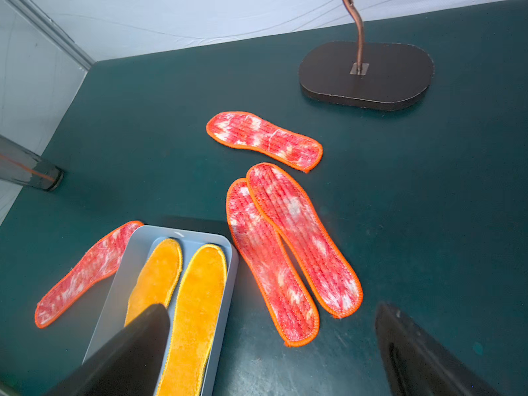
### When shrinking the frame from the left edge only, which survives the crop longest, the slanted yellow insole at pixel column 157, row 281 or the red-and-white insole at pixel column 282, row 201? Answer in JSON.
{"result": "the red-and-white insole"}

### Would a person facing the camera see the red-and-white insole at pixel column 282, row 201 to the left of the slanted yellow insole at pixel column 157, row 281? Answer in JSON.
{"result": "yes"}

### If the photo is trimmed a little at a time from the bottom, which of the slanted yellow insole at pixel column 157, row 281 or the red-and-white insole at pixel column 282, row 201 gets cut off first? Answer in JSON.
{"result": "the slanted yellow insole"}

